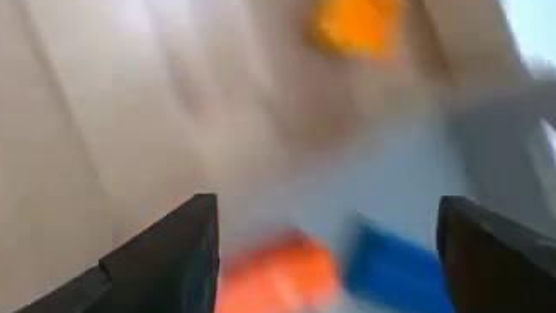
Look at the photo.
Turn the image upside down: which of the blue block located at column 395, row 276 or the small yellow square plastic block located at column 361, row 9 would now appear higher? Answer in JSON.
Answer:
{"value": "the blue block"}
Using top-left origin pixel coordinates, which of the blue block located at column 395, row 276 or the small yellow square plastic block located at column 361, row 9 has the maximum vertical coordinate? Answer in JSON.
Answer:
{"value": "the blue block"}
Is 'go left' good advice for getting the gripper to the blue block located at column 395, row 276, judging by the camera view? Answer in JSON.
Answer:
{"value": "no"}
